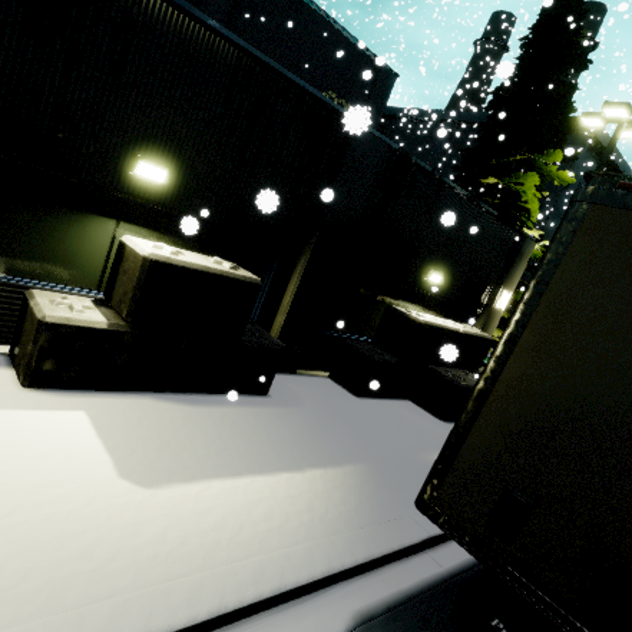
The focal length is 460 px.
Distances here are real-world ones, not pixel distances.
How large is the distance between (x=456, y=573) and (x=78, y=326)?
17.6 feet

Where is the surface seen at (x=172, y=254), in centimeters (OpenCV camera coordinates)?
(-195, -82, 596)

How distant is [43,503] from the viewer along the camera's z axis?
12.0 feet

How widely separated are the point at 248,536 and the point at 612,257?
3.79 m

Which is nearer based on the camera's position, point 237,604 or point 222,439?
point 237,604

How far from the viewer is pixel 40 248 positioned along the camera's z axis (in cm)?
580

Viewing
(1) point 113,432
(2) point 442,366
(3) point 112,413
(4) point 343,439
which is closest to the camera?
(1) point 113,432

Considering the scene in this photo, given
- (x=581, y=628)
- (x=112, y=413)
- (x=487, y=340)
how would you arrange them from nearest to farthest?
(x=581, y=628)
(x=112, y=413)
(x=487, y=340)

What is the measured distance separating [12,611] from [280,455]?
145 inches

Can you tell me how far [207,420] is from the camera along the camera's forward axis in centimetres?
622

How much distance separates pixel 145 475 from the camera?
4.57 m

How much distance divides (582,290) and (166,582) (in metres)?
3.74

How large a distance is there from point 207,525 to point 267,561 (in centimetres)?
64

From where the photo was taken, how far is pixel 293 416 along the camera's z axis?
298 inches

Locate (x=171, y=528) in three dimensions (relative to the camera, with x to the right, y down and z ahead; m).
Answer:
(-1.33, 1.92, 4.04)

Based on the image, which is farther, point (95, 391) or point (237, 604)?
point (95, 391)

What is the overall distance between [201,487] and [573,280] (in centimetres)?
388

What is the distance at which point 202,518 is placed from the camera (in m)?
4.34

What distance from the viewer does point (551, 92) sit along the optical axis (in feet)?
56.0

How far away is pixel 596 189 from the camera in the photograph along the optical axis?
136 inches

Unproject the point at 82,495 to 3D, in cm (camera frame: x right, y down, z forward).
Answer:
(-212, 162, 394)

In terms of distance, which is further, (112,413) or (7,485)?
(112,413)

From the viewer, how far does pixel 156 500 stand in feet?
14.1
